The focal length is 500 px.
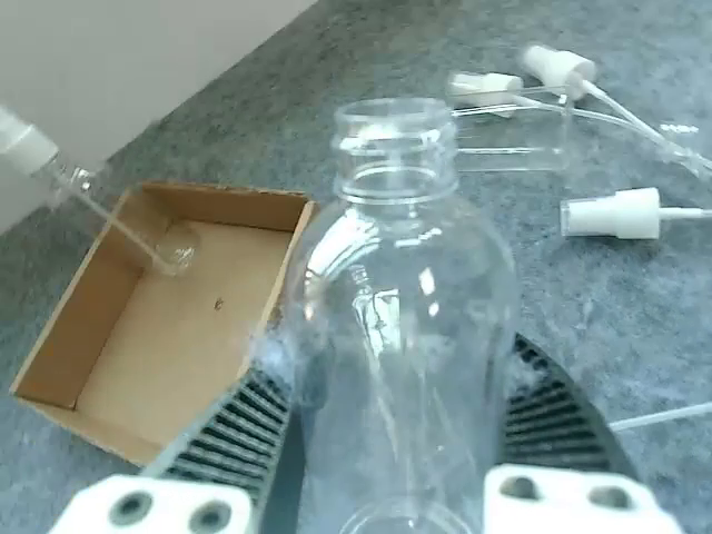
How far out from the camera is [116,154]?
1.403 ft

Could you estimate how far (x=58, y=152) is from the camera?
0.860 feet

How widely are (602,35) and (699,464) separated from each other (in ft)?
0.77

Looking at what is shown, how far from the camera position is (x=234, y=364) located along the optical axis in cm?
28.5

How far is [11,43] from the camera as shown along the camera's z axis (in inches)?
13.50

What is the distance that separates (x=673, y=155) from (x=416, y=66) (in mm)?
169

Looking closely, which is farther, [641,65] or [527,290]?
[641,65]

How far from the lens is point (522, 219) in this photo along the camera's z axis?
26.3 centimetres

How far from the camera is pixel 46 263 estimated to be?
39.5 centimetres

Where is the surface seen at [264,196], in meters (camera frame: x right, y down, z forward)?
(-0.052, -0.040, 0.285)

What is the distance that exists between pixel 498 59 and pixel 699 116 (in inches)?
4.66

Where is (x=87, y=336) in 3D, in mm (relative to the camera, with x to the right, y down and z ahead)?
(-168, 44, 316)

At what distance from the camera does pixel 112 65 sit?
382 mm

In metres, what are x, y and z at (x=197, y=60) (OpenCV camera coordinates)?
(-0.127, -0.166, 0.407)

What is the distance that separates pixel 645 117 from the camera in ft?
0.86

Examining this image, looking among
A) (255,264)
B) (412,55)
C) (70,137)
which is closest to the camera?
(255,264)

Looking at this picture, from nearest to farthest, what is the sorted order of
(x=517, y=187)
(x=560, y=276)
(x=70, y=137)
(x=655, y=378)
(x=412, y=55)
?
(x=655, y=378) → (x=560, y=276) → (x=517, y=187) → (x=412, y=55) → (x=70, y=137)

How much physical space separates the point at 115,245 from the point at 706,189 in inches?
12.45

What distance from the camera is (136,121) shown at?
1.375 feet

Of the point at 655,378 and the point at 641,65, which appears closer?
the point at 655,378

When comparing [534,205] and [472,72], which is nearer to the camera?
[534,205]

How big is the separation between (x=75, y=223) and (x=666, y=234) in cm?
30.5

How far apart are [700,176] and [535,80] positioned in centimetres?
10.6
